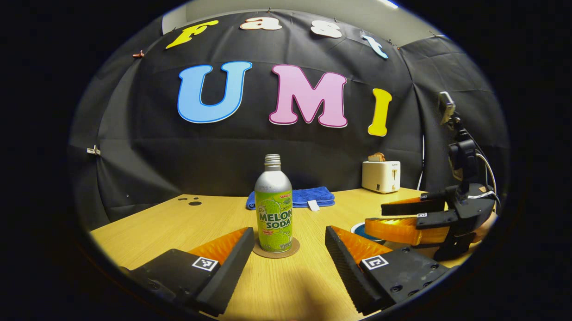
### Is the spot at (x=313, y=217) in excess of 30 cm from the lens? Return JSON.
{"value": true}

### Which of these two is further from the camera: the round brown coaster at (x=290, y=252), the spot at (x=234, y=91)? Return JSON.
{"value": "spot at (x=234, y=91)"}

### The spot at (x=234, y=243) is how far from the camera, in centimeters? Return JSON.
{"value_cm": 10.2}

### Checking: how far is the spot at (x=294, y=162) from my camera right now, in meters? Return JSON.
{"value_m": 0.616}

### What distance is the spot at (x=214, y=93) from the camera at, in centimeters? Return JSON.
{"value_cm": 49.0}

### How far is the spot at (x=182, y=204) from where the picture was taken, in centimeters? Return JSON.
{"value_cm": 46.6}

